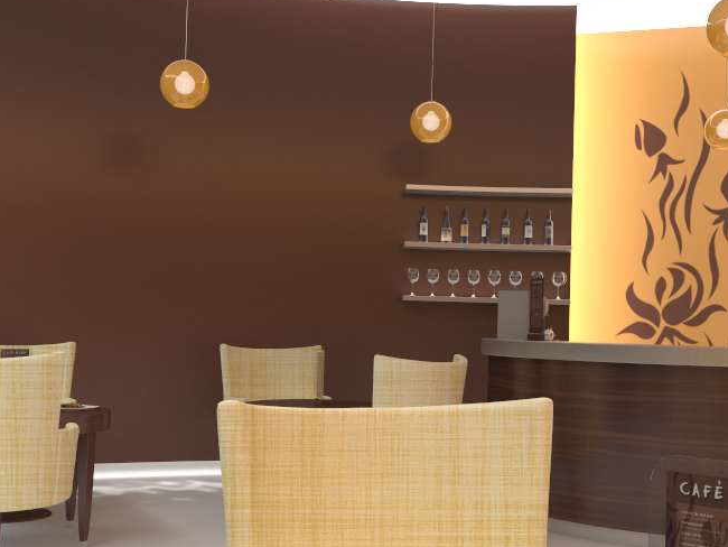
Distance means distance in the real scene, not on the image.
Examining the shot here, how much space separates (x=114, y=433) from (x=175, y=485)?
714 millimetres

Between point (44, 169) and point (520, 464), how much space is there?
19.7 ft

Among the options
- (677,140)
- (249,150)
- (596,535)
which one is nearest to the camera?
(596,535)

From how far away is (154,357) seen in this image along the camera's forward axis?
7.57 metres

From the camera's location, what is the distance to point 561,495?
219 inches

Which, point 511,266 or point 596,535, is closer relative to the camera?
point 596,535

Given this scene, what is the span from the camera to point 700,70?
8.37 meters

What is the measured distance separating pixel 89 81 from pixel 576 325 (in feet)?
14.6

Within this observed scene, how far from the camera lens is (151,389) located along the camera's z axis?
7555 millimetres

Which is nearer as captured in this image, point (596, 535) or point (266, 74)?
point (596, 535)

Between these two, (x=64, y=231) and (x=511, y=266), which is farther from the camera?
(x=511, y=266)

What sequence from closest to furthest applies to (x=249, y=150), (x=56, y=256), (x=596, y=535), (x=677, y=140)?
(x=596, y=535)
(x=56, y=256)
(x=249, y=150)
(x=677, y=140)

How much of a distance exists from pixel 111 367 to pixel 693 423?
14.1 ft

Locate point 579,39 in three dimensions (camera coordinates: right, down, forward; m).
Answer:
(1.91, -2.07, 8.76)

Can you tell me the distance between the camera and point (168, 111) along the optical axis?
7687 mm

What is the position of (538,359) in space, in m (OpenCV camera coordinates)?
(1.03, 0.50, 5.78)

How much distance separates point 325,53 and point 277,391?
2.78 m

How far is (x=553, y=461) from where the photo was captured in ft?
18.4

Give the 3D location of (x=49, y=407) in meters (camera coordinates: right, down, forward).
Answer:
(-1.33, 0.57, 4.29)

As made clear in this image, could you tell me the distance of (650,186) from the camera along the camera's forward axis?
8.46 m

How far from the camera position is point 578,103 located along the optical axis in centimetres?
873

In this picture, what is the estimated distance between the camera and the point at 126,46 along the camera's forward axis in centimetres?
760

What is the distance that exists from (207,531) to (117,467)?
2.24 m
